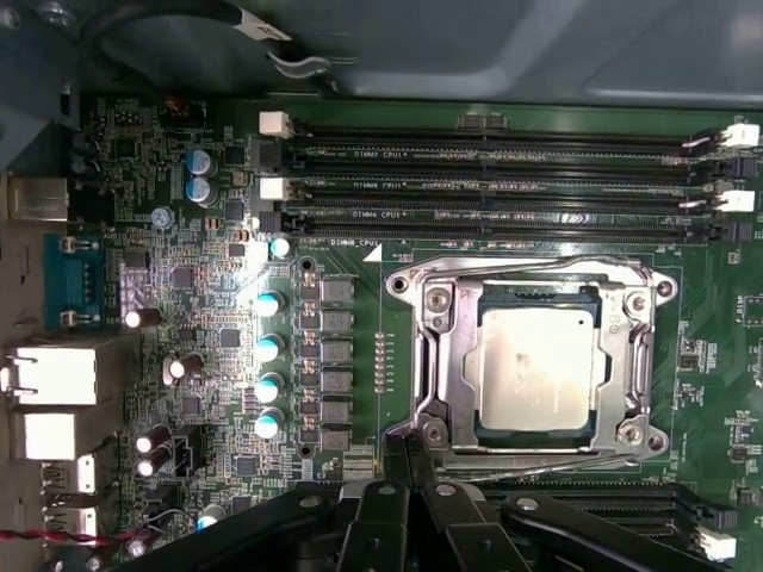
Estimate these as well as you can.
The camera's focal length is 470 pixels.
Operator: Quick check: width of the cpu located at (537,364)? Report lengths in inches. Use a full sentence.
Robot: Measured across, the cpu located at (537,364) comes to 1.5 in.
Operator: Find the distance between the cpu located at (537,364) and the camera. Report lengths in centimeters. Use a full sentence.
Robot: The estimated depth of the cpu located at (537,364) from the camera is 16.2 cm.
